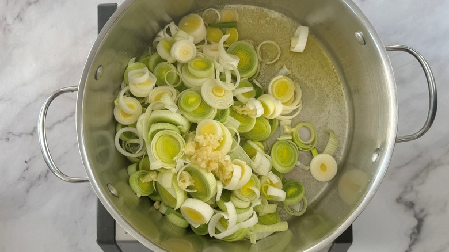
**Question:** From this vantage point, how far off is the minced garlic at pixel 209,155?
(1) 261.6 centimeters
(2) 76.6 centimeters
(3) 41.4 centimeters
(4) 141.6 centimeters
**Answer:** (3) 41.4 centimeters

**Question:** From this vantage point, how far off is the sliced leek at pixel 201,183?
(1) 67.1 centimeters
(2) 104.0 centimeters
(3) 43.3 centimeters
**Answer:** (3) 43.3 centimeters

**Question:** From this vantage point, how far off is the green leek slice at pixel 170,119?
(1) 25.7 centimeters
(2) 43.7 centimeters
**Answer:** (2) 43.7 centimeters

**Question:** From this vantage point, how far off is the white leek slice at pixel 196,212?
(1) 20.6 centimeters
(2) 43.0 centimeters
(3) 89.5 centimeters
(4) 9.9 centimeters
**Answer:** (2) 43.0 centimeters

**Question:** From this vantage point, how far off is the spot at 61,113?
(1) 80.1 centimeters
(2) 53.2 centimeters
**Answer:** (2) 53.2 centimeters

**Question:** From this vantage point, how far off is the spot at 39,3?
(1) 31.6 centimeters
(2) 53.7 centimeters
(3) 91.5 centimeters
**Answer:** (2) 53.7 centimeters

**Question:** What's the length of the vector from the white leek slice at pixel 196,212 to the sliced leek at pixel 201,183? In centimetres, please.
**Answer:** 2.7 centimeters

